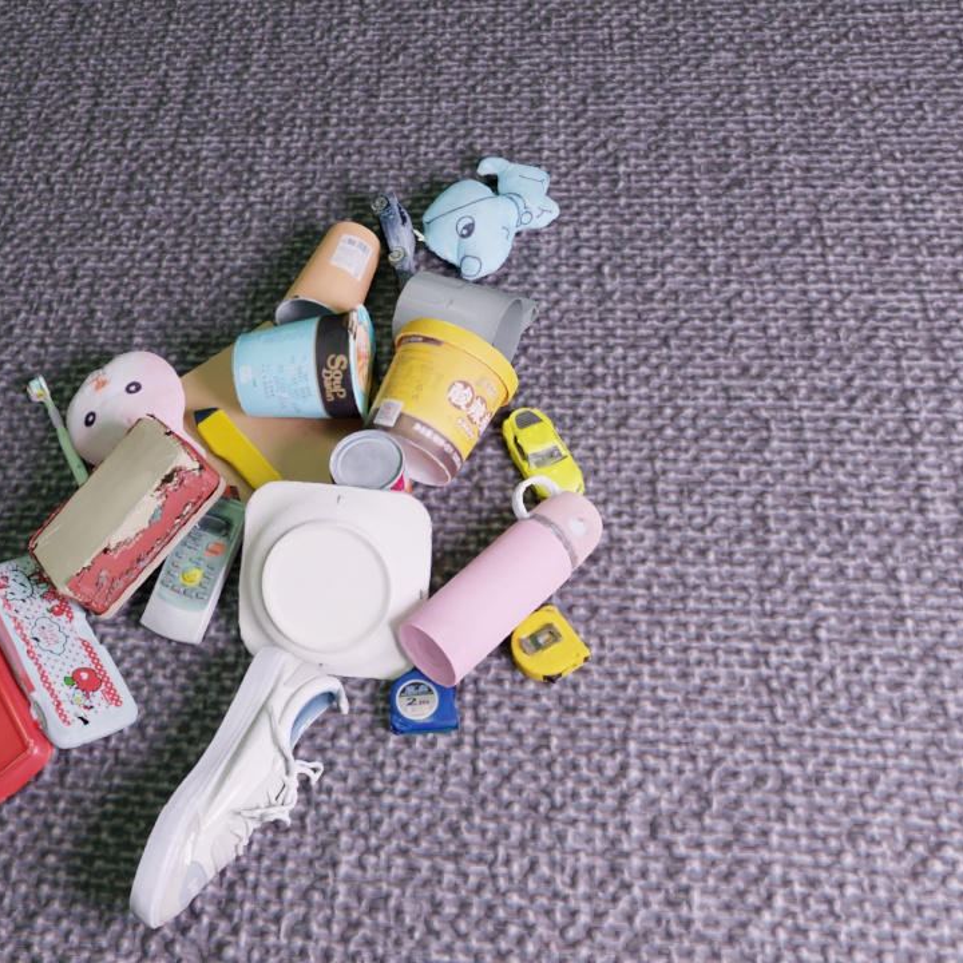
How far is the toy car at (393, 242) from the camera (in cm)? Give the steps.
Edge pixels: (383, 193), (410, 277)
Actual size across the view ≈ 9.0 cm
Size in the image = √((410 - 383)² + (277 - 193)²) = 88 px
Focal length ≈ 1230 px
Distance = focal length × actual size / size in the image = 1230 × 9.0 / 88 = 125.8 cm
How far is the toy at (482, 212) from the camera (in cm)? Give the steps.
Edge pixels: (440, 258), (541, 169)
Actual size across the view ≈ 13.8 cm
Size in the image = √((541 - 440)² + (258 - 169)²) = 135 px
Distance = focal length × actual size / size in the image = 1230 × 13.8 / 135 = 125.7 cm
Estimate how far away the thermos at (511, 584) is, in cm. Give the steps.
Edge pixels: (577, 493), (423, 673)
Actual size across the view ≈ 19.7 cm
Size in the image = √((577 - 423)² + (673 - 493)²) = 237 px
Distance = focal length × actual size / size in the image = 1230 × 19.7 / 237 = 102.2 cm
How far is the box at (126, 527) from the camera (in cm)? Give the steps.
Edge pixels: (192, 444), (57, 591)
Actual size across the view ≈ 17.4 cm
Size in the image = √((192 - 57)² + (591 - 444)²) = 200 px
Distance = focal length × actual size / size in the image = 1230 × 17.4 / 200 = 107.0 cm
